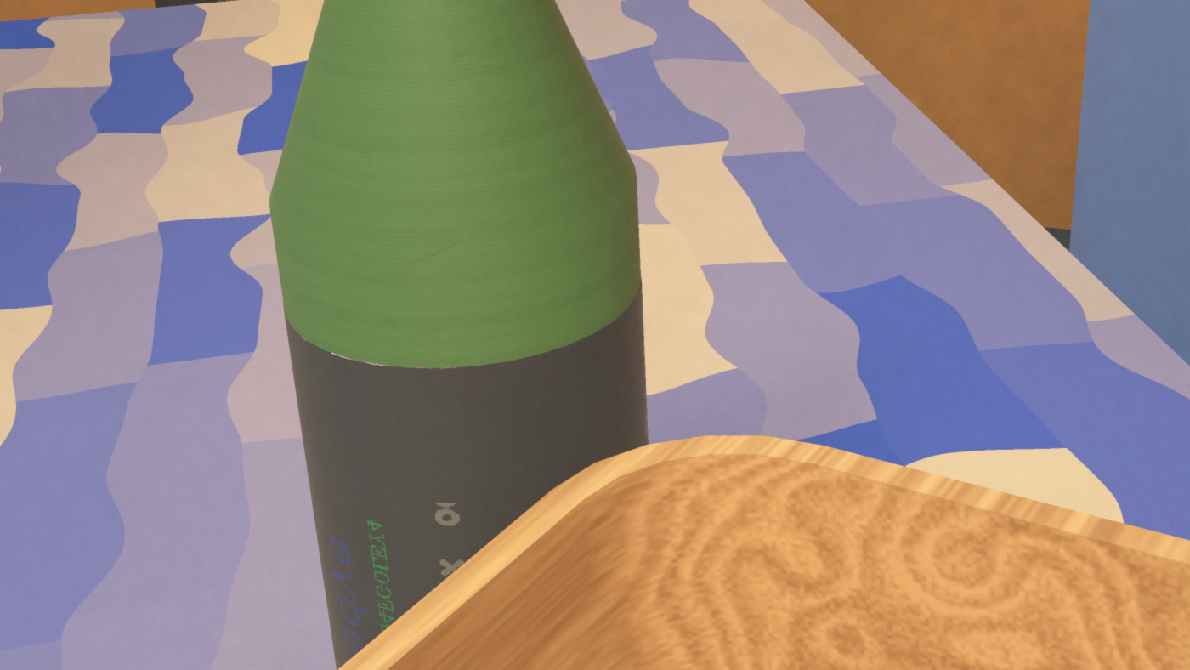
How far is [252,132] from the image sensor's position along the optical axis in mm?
592

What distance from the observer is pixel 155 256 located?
19.54 inches

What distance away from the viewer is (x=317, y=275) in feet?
0.72

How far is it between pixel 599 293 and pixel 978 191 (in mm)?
311

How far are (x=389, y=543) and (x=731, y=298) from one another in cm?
23.1

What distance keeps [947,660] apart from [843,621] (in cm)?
1.4

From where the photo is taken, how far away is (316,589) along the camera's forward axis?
0.34 meters

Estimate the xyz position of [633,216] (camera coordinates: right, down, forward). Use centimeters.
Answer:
(0.5, -1.6, 22.9)

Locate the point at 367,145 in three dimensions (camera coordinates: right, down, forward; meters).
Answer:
(-0.029, -0.024, 0.211)

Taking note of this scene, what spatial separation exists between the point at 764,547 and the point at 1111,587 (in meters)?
0.04

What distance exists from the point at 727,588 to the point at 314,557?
15.5cm

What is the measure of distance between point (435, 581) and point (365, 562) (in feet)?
0.04

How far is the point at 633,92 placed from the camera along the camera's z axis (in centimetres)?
61.1

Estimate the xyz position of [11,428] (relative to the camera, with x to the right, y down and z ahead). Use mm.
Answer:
(-141, 23, 405)

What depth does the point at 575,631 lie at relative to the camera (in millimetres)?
202

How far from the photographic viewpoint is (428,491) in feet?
0.74

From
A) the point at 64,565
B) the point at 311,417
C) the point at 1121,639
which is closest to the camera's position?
the point at 1121,639

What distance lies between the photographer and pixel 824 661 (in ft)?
0.70

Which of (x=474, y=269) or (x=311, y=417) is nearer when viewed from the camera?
(x=474, y=269)

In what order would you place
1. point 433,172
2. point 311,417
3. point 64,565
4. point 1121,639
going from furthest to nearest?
point 64,565 → point 311,417 → point 433,172 → point 1121,639

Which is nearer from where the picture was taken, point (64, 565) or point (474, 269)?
point (474, 269)

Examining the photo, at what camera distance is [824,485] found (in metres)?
0.20
